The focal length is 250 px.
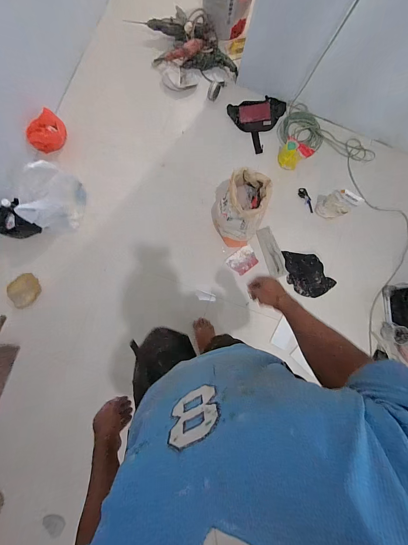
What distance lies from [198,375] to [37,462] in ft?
4.999

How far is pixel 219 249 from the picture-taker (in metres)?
1.423

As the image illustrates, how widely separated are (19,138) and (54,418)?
148.9 cm

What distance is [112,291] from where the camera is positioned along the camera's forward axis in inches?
57.89

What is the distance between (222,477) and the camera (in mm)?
187

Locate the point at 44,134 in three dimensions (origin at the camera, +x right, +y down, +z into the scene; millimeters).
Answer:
(-847, -731, 1318)

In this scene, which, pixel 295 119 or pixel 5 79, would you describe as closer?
pixel 5 79

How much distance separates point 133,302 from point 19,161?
3.117 ft

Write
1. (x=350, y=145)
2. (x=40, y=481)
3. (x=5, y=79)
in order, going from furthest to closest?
(x=350, y=145)
(x=40, y=481)
(x=5, y=79)

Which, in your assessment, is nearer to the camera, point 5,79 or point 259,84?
point 5,79

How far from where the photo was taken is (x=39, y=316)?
1.343 m

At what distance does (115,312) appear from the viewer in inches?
57.76

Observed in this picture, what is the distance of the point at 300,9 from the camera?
3.808ft

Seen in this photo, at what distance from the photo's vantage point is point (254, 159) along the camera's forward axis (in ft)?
4.979

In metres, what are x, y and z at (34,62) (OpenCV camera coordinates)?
(-0.848, -1.046, 1.238)

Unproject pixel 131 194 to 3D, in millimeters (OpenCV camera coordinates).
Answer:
(-410, -442, 1404)

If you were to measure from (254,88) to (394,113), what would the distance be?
78.6cm

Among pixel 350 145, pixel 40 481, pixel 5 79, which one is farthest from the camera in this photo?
pixel 350 145

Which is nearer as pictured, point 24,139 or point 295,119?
point 24,139

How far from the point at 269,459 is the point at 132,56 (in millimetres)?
1992

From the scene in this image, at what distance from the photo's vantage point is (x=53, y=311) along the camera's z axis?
1.372m

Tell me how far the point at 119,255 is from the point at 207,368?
3.968 ft

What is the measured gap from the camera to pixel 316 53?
1.240 meters
